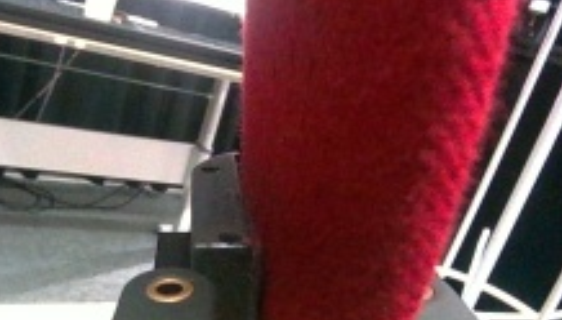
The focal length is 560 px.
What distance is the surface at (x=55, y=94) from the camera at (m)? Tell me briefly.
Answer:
Approximately 1.79 metres.
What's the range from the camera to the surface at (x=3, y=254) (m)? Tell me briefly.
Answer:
That's 1.55 metres.
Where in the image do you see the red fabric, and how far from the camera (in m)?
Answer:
(x=367, y=130), 0.06 metres
